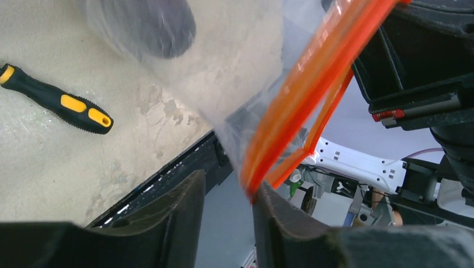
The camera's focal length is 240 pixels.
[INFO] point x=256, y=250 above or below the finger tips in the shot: Below.
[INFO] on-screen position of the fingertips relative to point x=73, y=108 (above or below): Below.
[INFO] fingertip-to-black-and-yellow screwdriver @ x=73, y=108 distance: 18.5 cm.
